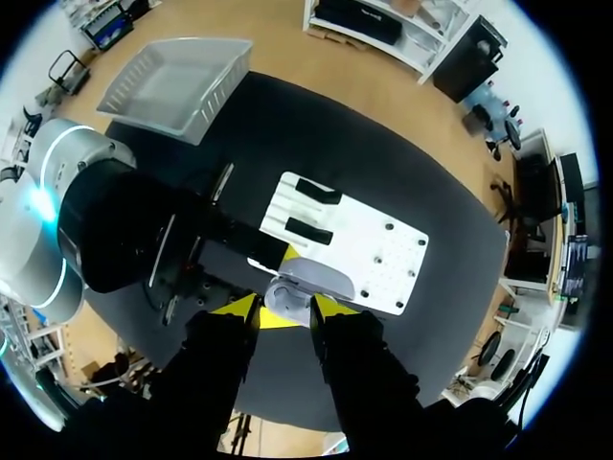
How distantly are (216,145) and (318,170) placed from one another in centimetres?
18.5

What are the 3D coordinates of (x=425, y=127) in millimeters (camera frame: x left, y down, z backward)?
(-1022, -736, -1186)

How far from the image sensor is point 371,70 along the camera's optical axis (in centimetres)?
120.6

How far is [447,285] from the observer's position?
1.083 ft

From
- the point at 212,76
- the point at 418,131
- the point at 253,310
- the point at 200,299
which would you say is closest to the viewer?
the point at 253,310

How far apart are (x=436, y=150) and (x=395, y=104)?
1.521ft

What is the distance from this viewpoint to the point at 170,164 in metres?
0.318

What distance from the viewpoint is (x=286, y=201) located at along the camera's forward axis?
31.7cm

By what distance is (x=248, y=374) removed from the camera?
0.298m

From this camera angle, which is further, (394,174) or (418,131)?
(418,131)

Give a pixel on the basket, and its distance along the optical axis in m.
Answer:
(172,72), 0.335 m

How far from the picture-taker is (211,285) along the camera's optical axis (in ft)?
0.411

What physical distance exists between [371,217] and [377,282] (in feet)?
0.369

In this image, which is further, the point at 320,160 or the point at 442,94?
the point at 442,94

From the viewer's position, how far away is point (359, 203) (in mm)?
325

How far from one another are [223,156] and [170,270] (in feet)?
0.857

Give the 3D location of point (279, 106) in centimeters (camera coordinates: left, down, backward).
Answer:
(2.6, -22.1, -33.9)

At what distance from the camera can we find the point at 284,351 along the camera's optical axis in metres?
0.306
